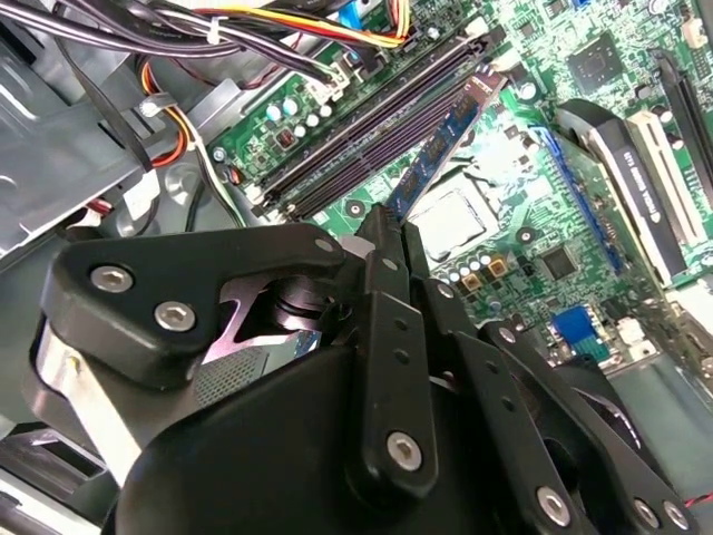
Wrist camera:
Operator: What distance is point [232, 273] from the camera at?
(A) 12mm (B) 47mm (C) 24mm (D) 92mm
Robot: D
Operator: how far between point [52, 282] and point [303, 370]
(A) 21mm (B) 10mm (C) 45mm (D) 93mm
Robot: C
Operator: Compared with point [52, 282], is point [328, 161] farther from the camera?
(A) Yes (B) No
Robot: A
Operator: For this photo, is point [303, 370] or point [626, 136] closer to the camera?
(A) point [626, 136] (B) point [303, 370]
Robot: B
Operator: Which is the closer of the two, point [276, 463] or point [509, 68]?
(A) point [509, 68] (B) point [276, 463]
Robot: B
